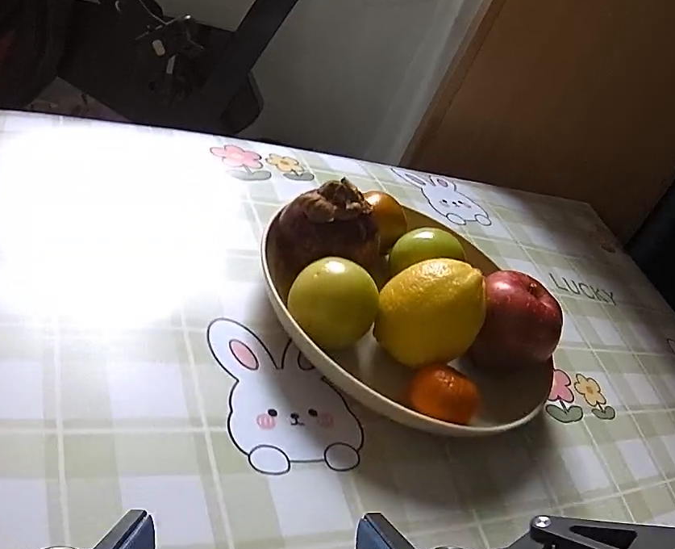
What distance separates point (459, 157) from the camera, in inches? Tell me briefly. Roughly 29.1 inches from the viewpoint.
How far away from the viewer does point (342, 497) sit, in inches? Tell me briefly. 10.3 inches from the camera.
Does point (550, 74) appear closer to the camera than point (495, 252) in this picture? Yes or no? no
